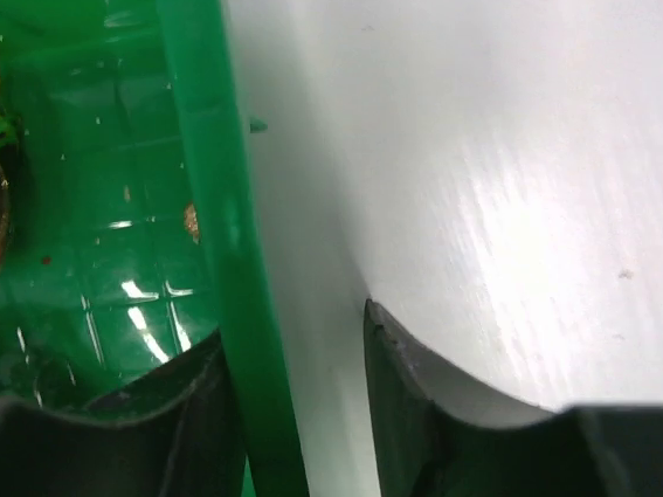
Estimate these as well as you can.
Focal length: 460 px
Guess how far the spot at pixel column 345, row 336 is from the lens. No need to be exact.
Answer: 153 millimeters
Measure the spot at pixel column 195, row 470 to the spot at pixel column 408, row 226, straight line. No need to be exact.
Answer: 97 millimeters
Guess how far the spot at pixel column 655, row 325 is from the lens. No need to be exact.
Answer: 149 millimeters
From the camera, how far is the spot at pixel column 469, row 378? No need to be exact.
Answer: 89 millimeters
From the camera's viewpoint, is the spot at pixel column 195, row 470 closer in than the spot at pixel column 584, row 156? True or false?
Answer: True
